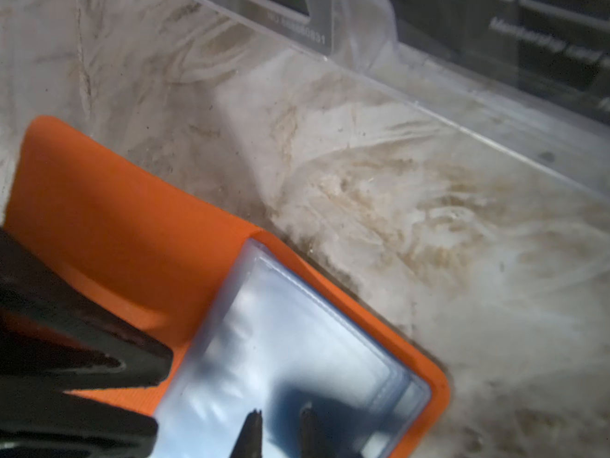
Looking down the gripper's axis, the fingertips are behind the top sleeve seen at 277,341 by 0.017 m.
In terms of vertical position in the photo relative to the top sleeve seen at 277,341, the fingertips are further down.
